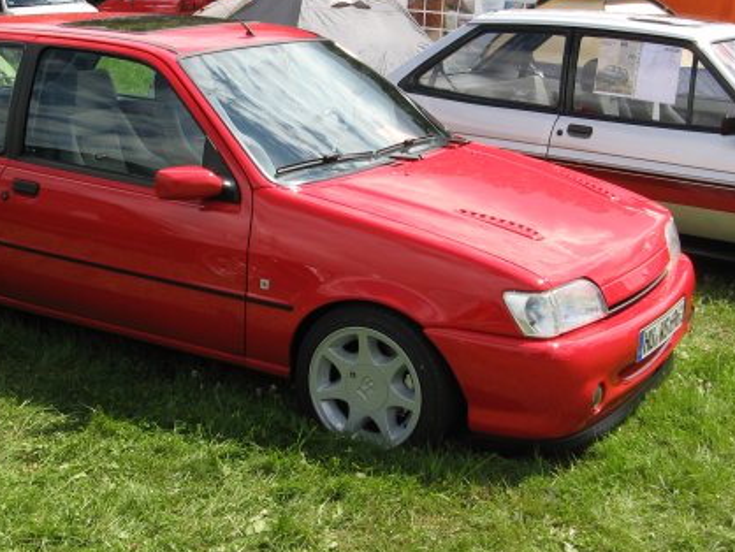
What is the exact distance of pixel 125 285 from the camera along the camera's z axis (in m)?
4.41

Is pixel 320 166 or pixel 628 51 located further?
pixel 628 51

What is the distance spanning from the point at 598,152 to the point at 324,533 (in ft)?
11.8

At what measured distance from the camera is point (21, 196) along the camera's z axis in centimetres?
461

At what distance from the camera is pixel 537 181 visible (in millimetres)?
4659

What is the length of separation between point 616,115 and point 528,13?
0.98 meters

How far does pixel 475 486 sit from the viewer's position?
382 centimetres

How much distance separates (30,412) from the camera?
14.3ft

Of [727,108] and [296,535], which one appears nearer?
[296,535]

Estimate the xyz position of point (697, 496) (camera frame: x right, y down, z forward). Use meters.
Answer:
(1.14, 0.76, 3.90)

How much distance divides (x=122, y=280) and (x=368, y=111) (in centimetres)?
134

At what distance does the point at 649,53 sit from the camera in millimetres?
6359

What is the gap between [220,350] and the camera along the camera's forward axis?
430cm

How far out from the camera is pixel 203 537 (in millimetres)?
3532

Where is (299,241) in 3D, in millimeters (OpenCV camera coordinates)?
(-250, -127, 3980)

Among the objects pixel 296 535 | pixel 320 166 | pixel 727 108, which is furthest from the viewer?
pixel 727 108

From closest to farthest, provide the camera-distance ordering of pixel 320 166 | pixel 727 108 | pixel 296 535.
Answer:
pixel 296 535 < pixel 320 166 < pixel 727 108

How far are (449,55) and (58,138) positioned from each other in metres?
3.14

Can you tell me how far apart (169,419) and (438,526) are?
49.0 inches

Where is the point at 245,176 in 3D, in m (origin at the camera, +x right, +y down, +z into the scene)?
(-0.47, -0.38, 4.13)

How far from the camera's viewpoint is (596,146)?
21.1 ft

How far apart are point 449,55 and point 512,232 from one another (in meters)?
3.28
